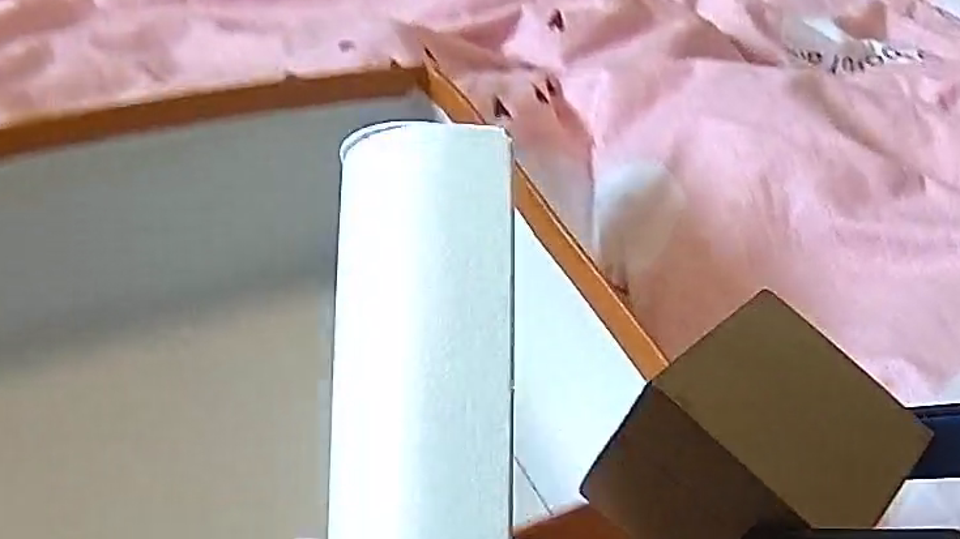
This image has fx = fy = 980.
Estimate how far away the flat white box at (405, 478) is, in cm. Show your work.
True span ~ 2.6 cm
Endpoints: (329, 477), (512, 480)
Apparent span = sqrt((512 - 329)**2 + (480 - 477)**2) = 183 px
Depth = focal length * true span / apparent span = 980 * 2.6 / 183 = 13.9 cm
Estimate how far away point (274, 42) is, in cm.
52.8
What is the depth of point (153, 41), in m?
0.504
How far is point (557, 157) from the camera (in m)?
0.512
